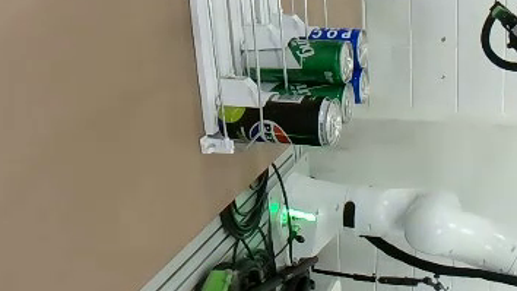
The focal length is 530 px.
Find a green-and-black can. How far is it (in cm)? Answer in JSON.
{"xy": [314, 62], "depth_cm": 62.3}
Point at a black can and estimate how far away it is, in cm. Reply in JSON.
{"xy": [295, 120], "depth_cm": 56.4}
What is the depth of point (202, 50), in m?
0.574
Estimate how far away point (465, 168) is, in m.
2.072
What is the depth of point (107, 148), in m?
0.451
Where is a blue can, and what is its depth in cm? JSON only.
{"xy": [351, 34], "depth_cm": 67.9}
